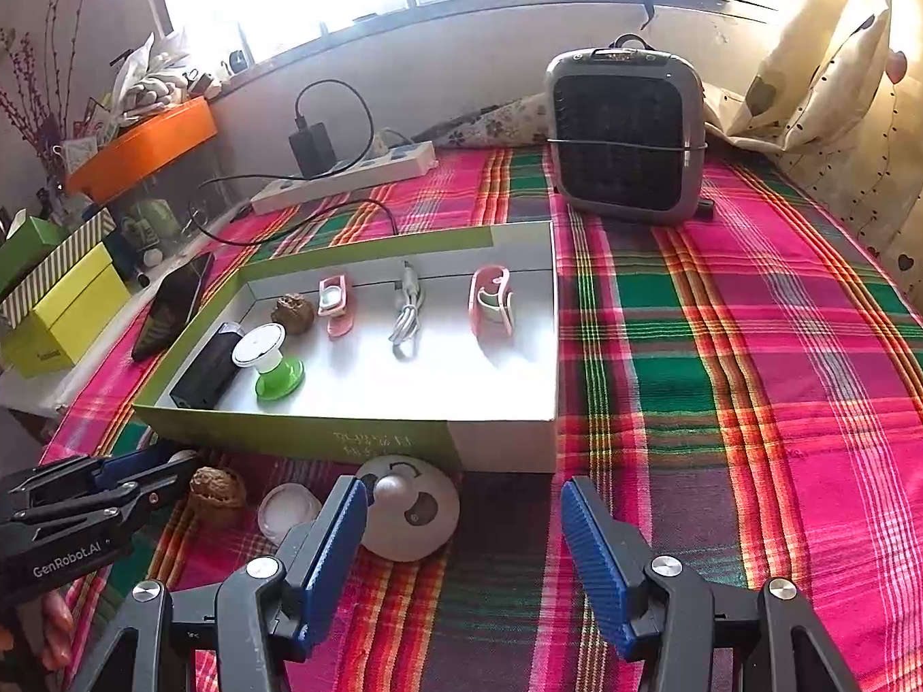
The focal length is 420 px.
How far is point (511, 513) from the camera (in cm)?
15.4
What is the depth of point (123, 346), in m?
0.342
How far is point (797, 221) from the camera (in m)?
0.261
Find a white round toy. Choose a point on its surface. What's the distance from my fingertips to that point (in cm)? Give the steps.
Where the fingertips would meet: pixel (463, 495), depth ≈ 12.9 cm
White round toy: pixel (412, 495), depth ≈ 14.5 cm
Forward = object depth - fingertip depth = 14.5 - 12.9 = 1.6 cm
Right of the fingertips ≈ -1.8 cm
Down from the fingertips ≈ 0.5 cm
Total distance = √(forward² + right² + down²) = √(1.6² + (-1.8)² + 0.5²) = 2.5 cm
